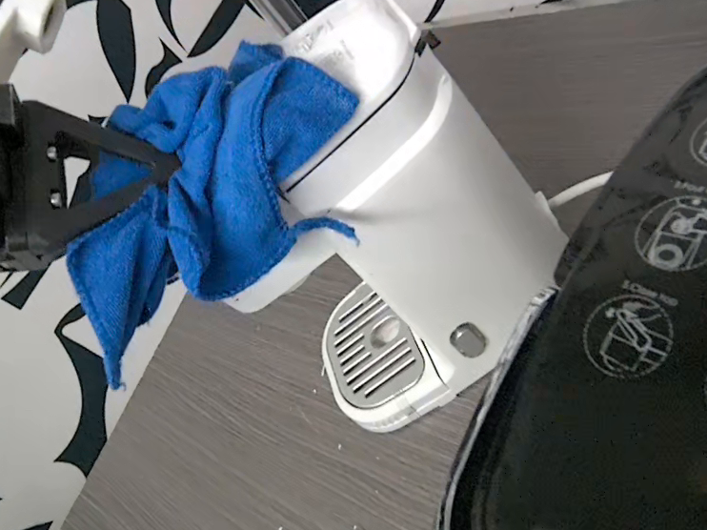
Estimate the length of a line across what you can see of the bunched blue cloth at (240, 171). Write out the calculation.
Actual size ≈ 16.7 cm
Edge pixels: (72, 277), (357, 99)
Size in pixels = √((357 − 72)² + (277 − 99)²) = 336 px
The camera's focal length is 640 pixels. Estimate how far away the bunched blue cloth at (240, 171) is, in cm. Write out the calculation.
Distance = focal length × actual size / size in pixels = 640 × 16.7 / 336 = 31.8 cm
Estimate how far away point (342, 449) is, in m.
0.499
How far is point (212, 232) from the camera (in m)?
0.315
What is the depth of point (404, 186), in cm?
34.0
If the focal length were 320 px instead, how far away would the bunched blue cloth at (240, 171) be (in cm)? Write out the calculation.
Distance = focal length × actual size / size in pixels = 320 × 16.7 / 336 = 15.9 cm
